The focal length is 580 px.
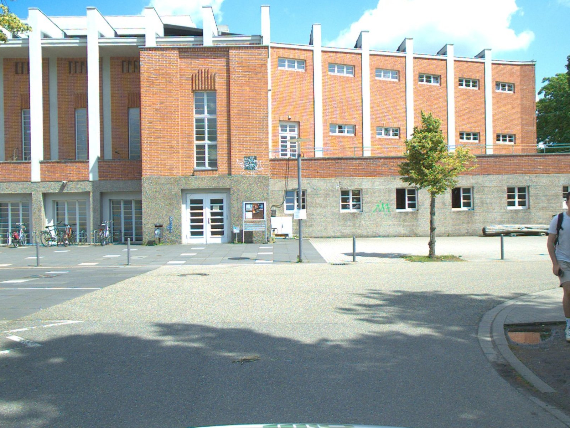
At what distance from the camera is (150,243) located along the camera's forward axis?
2730 centimetres

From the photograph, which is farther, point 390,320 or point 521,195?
point 521,195

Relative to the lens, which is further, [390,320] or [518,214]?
[518,214]

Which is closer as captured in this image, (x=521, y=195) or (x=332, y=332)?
(x=332, y=332)

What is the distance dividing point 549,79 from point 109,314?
51291 mm

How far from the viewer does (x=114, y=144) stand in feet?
105

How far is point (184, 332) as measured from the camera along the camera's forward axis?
7089 mm

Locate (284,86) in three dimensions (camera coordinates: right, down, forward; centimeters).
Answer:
(-4, -674, 3196)

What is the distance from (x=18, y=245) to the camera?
2740 cm

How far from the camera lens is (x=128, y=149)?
105 ft

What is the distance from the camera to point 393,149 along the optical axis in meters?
35.2

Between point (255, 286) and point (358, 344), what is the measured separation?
534 centimetres

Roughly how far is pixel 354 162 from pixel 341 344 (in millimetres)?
24295

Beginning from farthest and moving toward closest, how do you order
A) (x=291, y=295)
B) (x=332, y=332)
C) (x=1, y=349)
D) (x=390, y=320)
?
(x=291, y=295)
(x=390, y=320)
(x=332, y=332)
(x=1, y=349)

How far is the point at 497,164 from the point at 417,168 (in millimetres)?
12692

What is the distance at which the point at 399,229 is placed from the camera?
30.5 metres

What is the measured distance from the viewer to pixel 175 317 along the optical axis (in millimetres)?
8035

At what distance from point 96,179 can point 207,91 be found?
7300 mm

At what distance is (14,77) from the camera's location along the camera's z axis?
3167 centimetres

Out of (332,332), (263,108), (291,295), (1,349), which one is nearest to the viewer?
(1,349)

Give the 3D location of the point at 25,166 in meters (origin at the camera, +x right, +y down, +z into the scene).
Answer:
(-13.29, -2.30, 29.23)

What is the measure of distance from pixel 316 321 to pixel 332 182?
900 inches

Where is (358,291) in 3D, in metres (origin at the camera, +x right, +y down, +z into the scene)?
(1.35, 1.37, 10.62)
